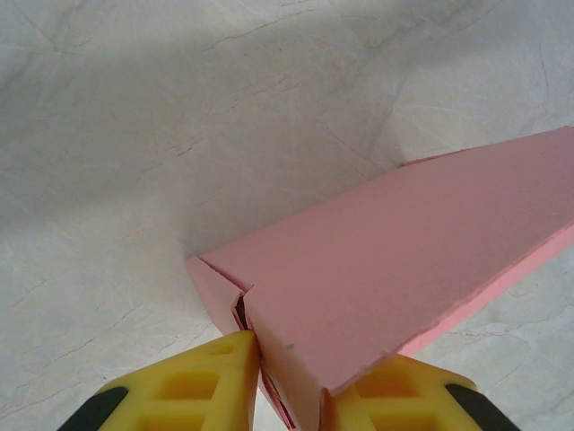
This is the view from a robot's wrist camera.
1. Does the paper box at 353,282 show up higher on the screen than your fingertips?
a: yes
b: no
a: yes
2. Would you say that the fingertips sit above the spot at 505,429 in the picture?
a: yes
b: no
a: yes
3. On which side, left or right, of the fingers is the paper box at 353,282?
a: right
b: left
a: right
